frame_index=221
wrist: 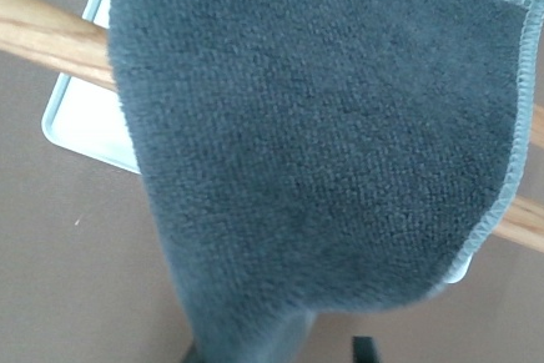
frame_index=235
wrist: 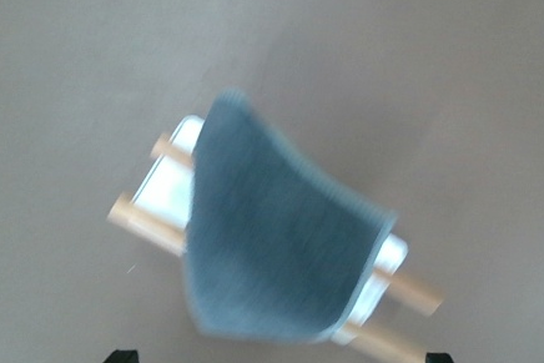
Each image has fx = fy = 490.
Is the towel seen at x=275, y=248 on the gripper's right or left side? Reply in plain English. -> Left for the towel seen at x=275, y=248.
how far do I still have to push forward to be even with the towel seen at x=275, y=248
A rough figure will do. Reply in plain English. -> About 13 cm along the axis.
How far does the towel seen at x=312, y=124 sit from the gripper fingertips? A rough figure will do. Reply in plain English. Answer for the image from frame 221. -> Roughly 9 cm.
